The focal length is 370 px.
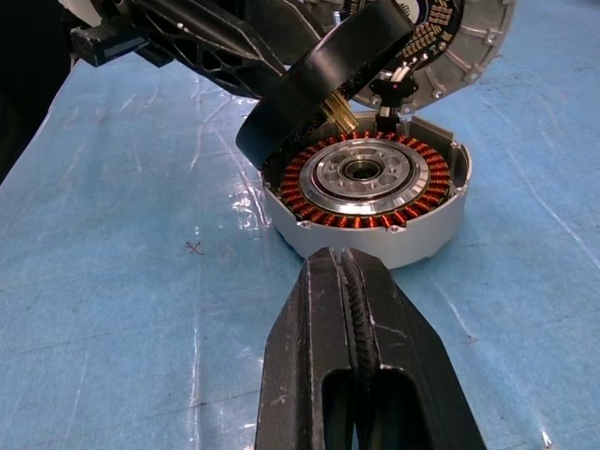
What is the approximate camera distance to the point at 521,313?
5.80 inches

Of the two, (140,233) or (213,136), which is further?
(213,136)

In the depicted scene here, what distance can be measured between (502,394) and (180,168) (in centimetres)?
20.3

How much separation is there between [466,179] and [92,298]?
171 mm

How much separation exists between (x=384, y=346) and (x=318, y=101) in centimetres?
7.7

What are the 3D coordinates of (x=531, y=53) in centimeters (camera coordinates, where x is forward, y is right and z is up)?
(31.9, 20.5, 15.0)

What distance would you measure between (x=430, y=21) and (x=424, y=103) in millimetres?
39

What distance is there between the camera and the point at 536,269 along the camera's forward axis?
6.36 inches

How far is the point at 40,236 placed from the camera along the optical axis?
0.195m

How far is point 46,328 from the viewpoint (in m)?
0.154

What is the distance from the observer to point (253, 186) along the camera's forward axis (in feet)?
0.712

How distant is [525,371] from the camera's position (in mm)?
132

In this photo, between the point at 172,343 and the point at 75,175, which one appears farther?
the point at 75,175

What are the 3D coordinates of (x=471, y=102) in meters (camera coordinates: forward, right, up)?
(0.269, 0.128, 0.090)

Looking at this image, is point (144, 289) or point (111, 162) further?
point (111, 162)

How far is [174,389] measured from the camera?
5.29 inches

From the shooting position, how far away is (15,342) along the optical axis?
150 millimetres

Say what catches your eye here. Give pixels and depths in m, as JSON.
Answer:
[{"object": "housing", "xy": [376, 202], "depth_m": 0.157}]
